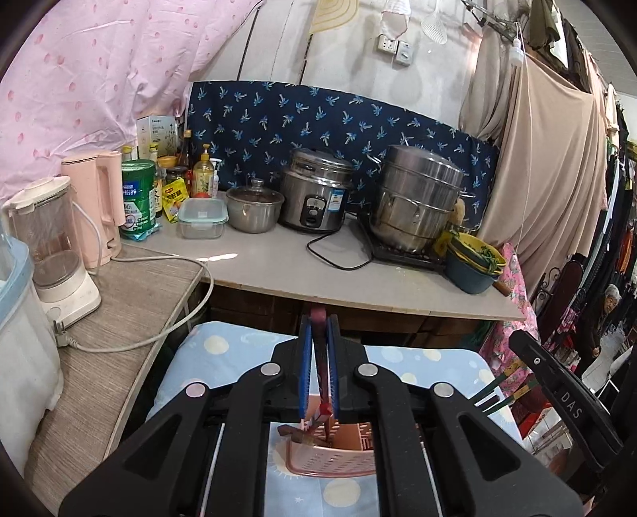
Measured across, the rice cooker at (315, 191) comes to 228 mm.
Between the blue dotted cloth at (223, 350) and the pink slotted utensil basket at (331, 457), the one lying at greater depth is the blue dotted cloth.
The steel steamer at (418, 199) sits 666 mm from the camera.
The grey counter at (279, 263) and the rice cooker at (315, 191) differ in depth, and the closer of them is the grey counter.
